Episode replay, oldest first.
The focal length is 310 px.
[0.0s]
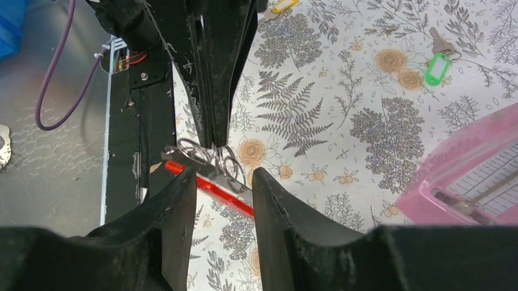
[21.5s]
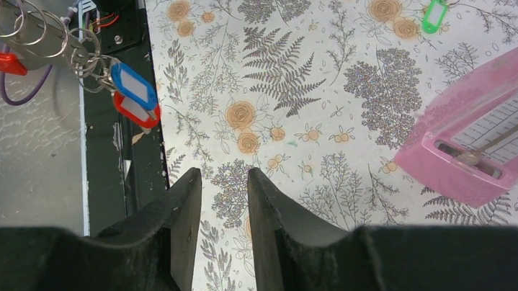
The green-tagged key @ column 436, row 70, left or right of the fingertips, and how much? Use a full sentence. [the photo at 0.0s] The left-right offset of the green-tagged key @ column 436, row 70 with respect to the end effector is 28.6 cm to the right.
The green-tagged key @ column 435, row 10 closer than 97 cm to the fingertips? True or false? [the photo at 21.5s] True.
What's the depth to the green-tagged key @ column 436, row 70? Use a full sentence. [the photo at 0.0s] The distance between the lens and the green-tagged key @ column 436, row 70 is 41.7 cm.
